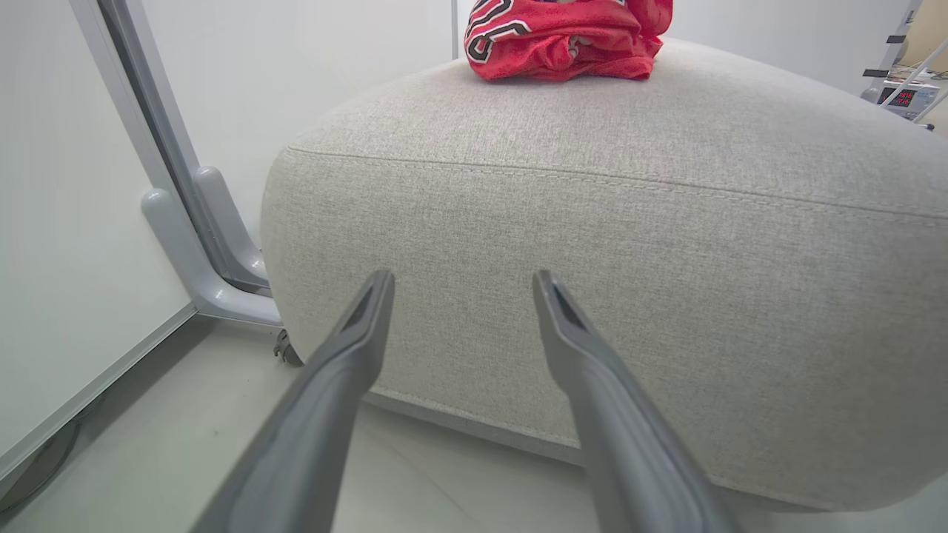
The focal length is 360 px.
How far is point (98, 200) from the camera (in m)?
0.371
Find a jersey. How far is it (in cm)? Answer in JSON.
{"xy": [563, 37], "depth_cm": 26.1}
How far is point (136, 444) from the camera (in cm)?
39.5
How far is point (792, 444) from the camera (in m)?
0.216
